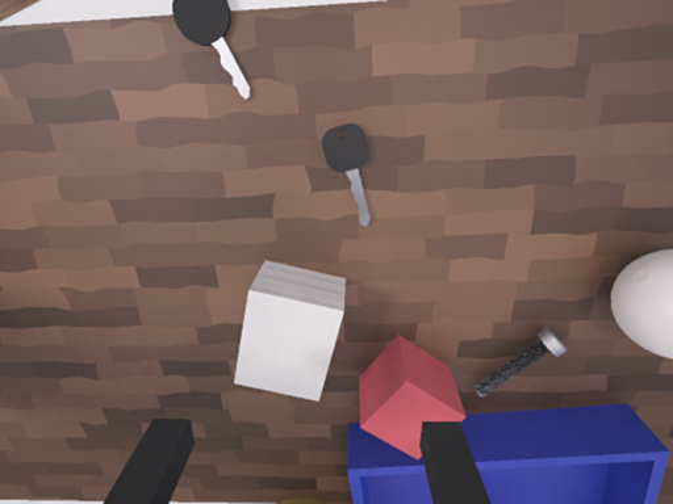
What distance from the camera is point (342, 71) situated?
0.545 ft

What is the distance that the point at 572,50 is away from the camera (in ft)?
0.52

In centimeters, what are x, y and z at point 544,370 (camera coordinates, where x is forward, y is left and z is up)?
(22.2, -12.3, -7.0)

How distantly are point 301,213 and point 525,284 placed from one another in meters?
0.12

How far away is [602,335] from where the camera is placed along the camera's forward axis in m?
0.21

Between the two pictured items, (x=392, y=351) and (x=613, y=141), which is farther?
(x=392, y=351)

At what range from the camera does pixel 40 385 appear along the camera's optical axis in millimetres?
244

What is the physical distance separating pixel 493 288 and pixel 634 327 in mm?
62

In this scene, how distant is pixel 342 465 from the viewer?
0.26 meters

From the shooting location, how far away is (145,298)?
0.707ft

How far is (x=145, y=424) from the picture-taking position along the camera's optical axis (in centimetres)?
25.3

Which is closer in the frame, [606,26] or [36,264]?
[606,26]

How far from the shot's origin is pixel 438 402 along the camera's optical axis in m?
0.19

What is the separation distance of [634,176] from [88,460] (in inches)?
14.93

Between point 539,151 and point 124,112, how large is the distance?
0.641 feet

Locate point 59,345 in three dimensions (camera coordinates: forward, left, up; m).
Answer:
(0.231, 0.170, -0.058)

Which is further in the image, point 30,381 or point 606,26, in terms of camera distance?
point 30,381
